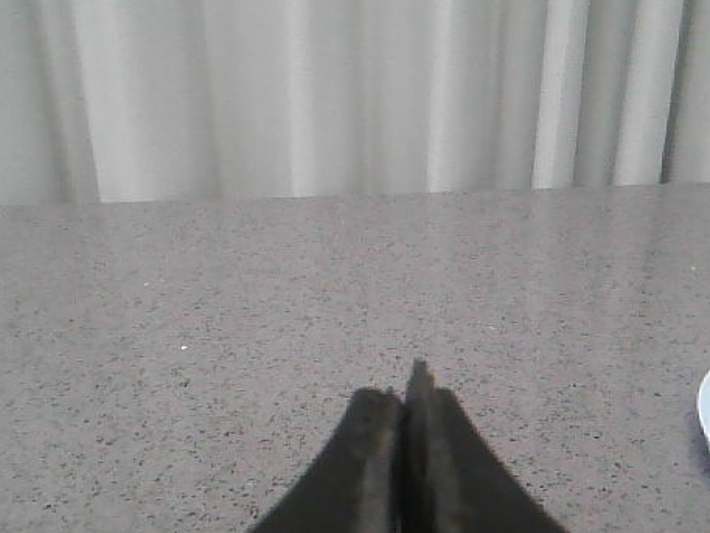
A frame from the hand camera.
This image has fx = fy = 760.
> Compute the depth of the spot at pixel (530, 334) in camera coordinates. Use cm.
49.2 cm
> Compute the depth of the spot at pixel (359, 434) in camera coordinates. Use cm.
10.2 cm
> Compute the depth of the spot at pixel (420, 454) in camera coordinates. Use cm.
10.1 cm
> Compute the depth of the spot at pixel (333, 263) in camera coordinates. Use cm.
60.4 cm
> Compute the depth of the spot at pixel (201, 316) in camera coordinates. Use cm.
53.0 cm
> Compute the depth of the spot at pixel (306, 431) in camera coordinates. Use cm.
40.8 cm
